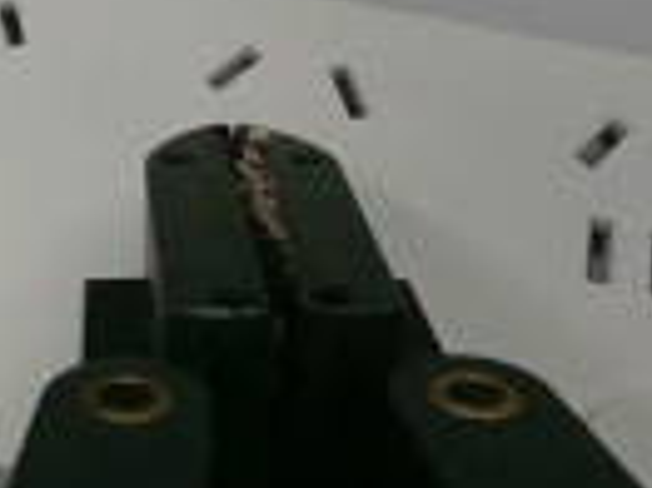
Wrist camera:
I want to know how far pixel <495, 176> is from the camera.
Answer: Roughly 12.2cm.
I want to know how far pixel <435, 141> is from the camera.
Answer: Roughly 12.4cm.
I want to know how far pixel <574, 380> is from the camera.
Answer: Roughly 11.0cm.
I want to know how far pixel <226, 37> is from the camera.
Answer: Roughly 12.9cm.
I want to know how far pixel <549, 271> is from the camera.
Answer: Roughly 11.7cm.
I want to know how far pixel <286, 191> is from the camera.
Answer: Roughly 9.1cm.
Checking: how far is pixel <231, 27> from my camera right now?
Answer: Pixel <231, 27> sits about 13.0cm away.
